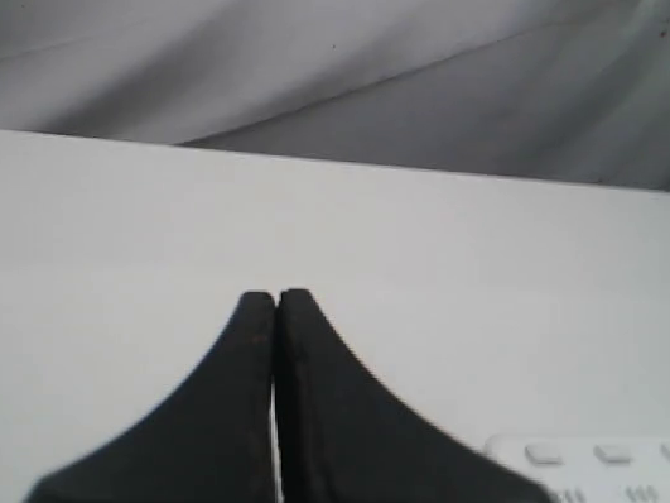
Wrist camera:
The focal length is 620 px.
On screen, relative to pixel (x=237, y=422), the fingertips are higher.
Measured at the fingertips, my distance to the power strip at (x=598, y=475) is 27.3 cm.
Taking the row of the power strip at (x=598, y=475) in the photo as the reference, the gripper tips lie above it.
